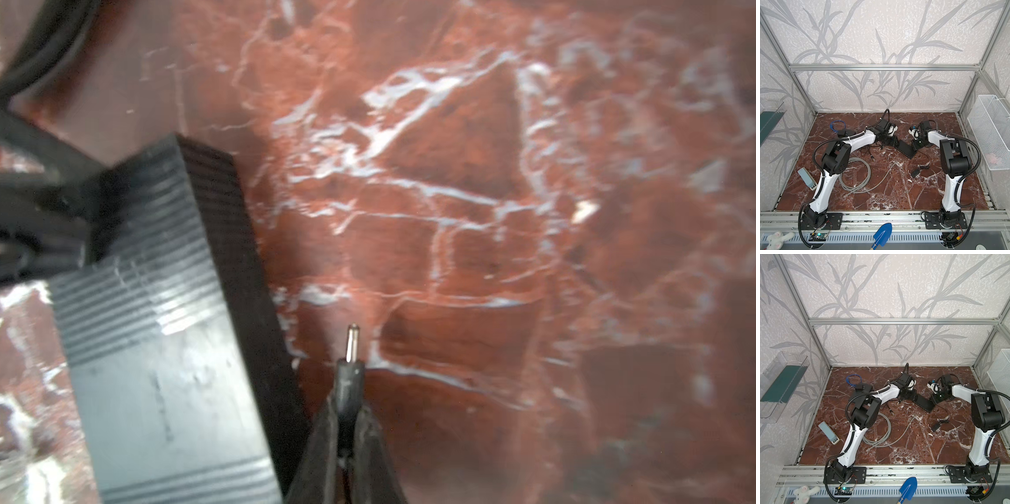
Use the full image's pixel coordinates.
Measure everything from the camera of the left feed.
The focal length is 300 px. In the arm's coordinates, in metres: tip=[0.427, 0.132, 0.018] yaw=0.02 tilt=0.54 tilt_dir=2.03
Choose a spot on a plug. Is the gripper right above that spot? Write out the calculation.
Plug: pixel (350, 369)
Going straight down, the gripper lands at: (344, 399)
Error right in the image ~ 0.006 m
Error up in the image ~ 0.018 m
Image right, in the arm's axes = (cos(yaw), sin(yaw)) = (cos(0.02), sin(0.02)) = (1.000, 0.020)
Image up, in the arm's axes = (-sin(yaw), cos(yaw)) = (-0.020, 1.000)
Move = error right * image right + error up * image up = 0.006 * (1.000, 0.020) + 0.018 * (-0.020, 1.000) = (0.006, 0.018) m
New position = tip + move = (0.427, 0.132) + (0.006, 0.018) = (0.433, 0.150) m
Length of the move = sqrt(0.006**2 + 0.018**2) = 0.019 m
Lined up (within 0.02 m)? 0.019 < 0.02, so yes
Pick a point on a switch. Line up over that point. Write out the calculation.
Switch: pixel (168, 342)
Going straight down, the gripper lands at: (344, 399)
Error right in the image ~ -0.046 m
Error up in the image ~ 0.024 m
Image right, in the arm's axes = (cos(yaw), sin(yaw)) = (cos(0.02), sin(0.02)) = (1.000, 0.020)
Image up, in the arm's axes = (-sin(yaw), cos(yaw)) = (-0.020, 1.000)
Move = error right * image right + error up * image up = -0.046 * (1.000, 0.020) + 0.024 * (-0.020, 1.000) = (-0.046, 0.023) m
New position = tip + move = (0.427, 0.132) + (-0.046, 0.023) = (0.381, 0.155) m
Length of the move = sqrt((-0.046)**2 + 0.023**2) = 0.051 m
Lined up before the move (within 0.02 m)? 0.051 >= 0.02, so no
